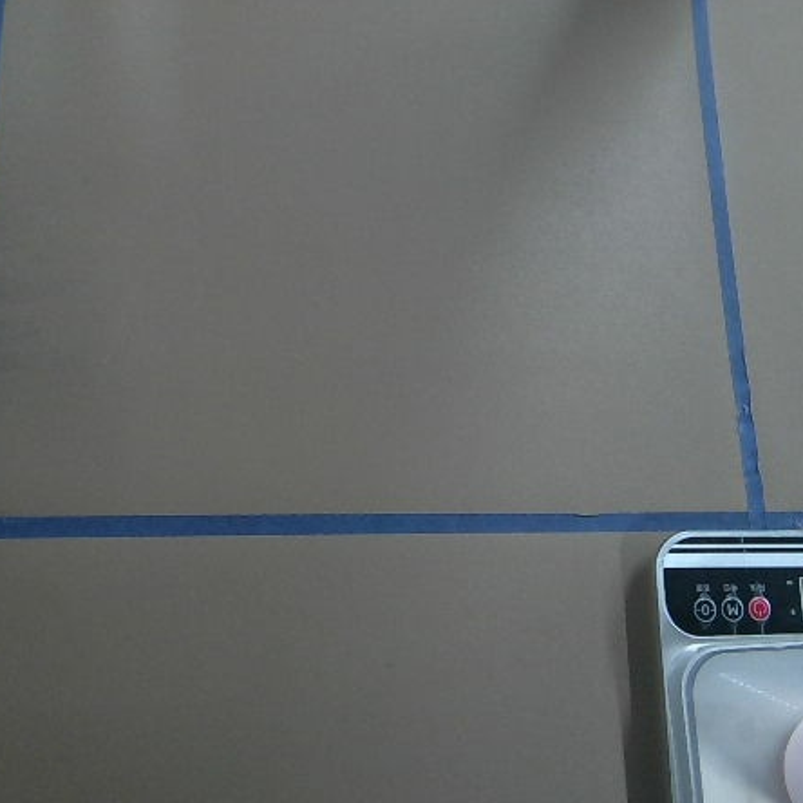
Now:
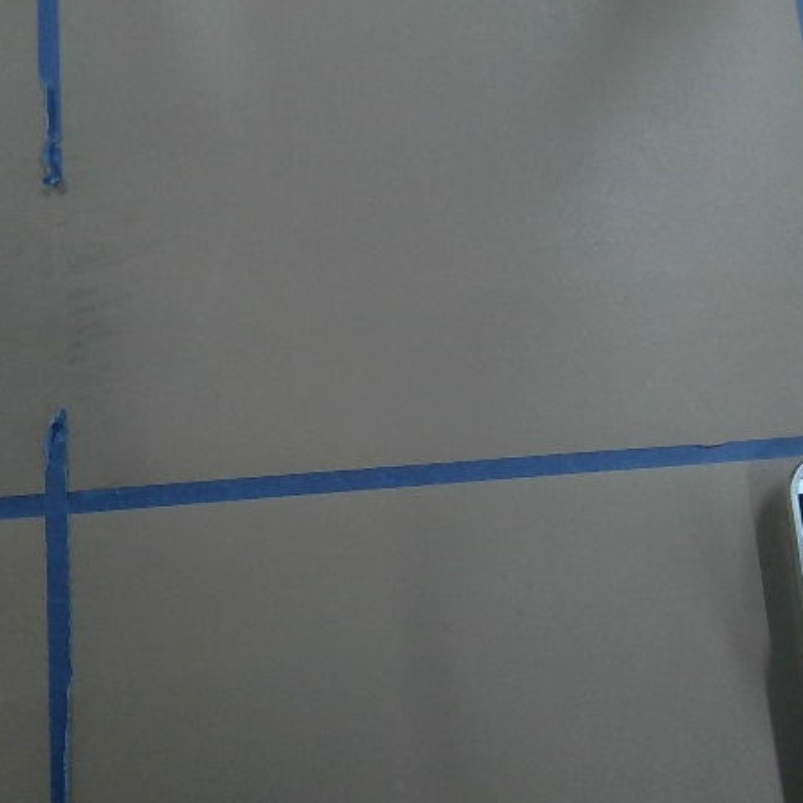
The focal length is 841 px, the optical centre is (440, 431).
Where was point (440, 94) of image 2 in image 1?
[358, 165]
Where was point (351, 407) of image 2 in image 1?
[244, 455]
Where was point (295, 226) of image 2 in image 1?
[206, 278]
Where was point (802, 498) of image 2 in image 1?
[667, 571]
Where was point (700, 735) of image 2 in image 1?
[555, 795]
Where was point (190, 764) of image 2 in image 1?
[49, 794]
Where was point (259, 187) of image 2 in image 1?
[175, 238]
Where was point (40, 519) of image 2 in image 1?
out of view
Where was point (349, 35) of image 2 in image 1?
[277, 103]
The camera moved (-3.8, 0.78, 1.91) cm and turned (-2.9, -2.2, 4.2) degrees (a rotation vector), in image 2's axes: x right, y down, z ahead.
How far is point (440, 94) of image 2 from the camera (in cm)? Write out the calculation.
Match in image 1: (358, 165)
Lens distortion: small
Corrected for the turn = (358, 165) rotated by (2.9, 2.2, -4.2) degrees = (368, 124)
Disparity in x = 368 − 440 = -72 px
Pixels from centre = 368 − 440 = -72 px
Depth = (focal length × move right − pixels from centre × move ahead) / disparity = (841 × (-3.8) − (-72) × 1.91) / (-72) = (-3195.8 − (-137.52)) / (-72) = -3058.28 / (-72) = 42.5 cm
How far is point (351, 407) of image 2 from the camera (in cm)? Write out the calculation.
Match in image 1: (244, 455)
Lens distortion: small
Corrected for the turn = (244, 455) rotated by (2.9, 2.2, -4.2) degrees = (279, 425)
Disparity in x = 279 − 351 = -72 px
Pixels from centre = 279 − 440 = -161 px
Depth = (focal length × move right − pixels from centre × move ahead) / disparity = (841 × (-3.8) − (-161) × 1.91) / (-72) = (-3195.8 − (-307.51)) / (-72) = -2888.29 / (-72) = 40.1 cm
